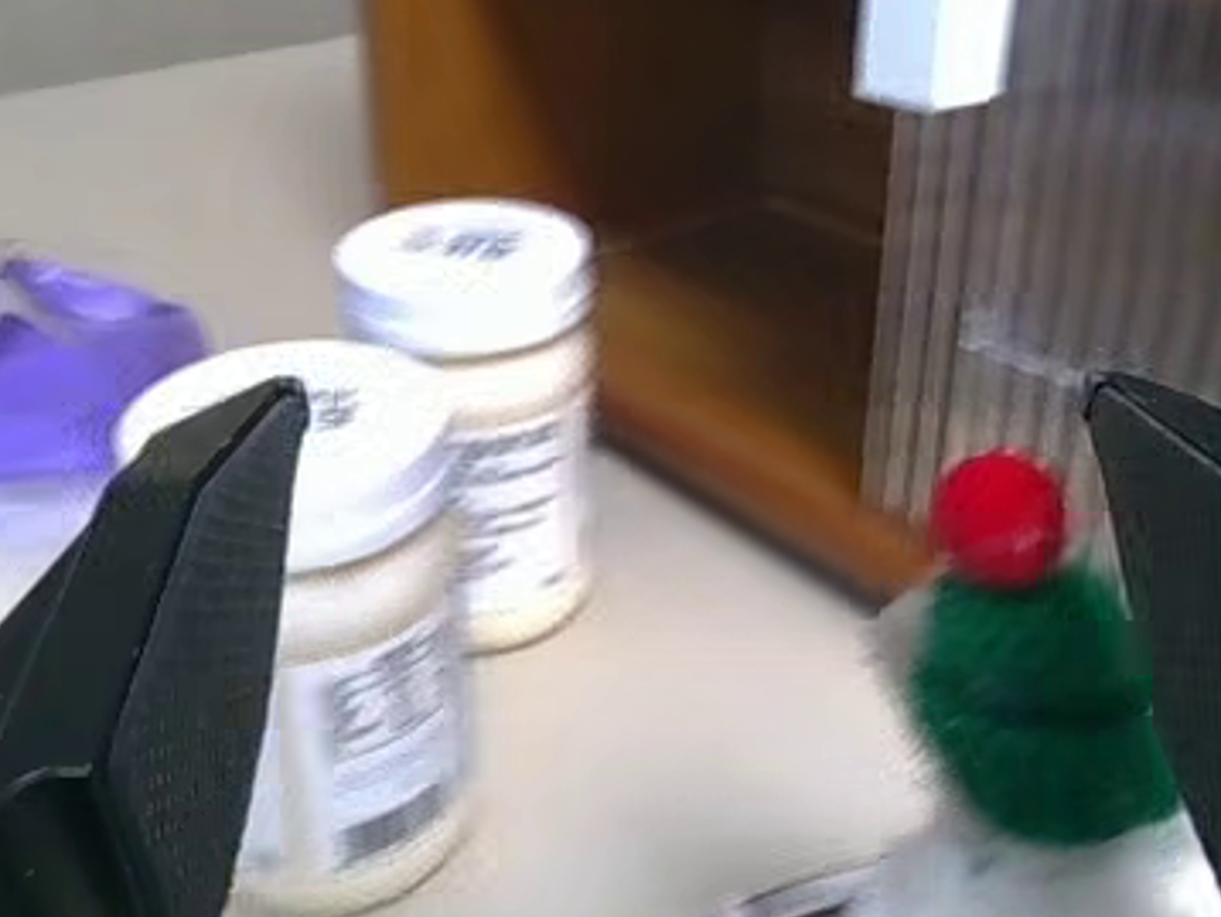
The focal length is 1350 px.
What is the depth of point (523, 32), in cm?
42.7
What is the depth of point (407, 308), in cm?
27.6
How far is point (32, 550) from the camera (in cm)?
28.1
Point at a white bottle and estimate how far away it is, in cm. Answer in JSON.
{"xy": [359, 799], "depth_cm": 23.2}
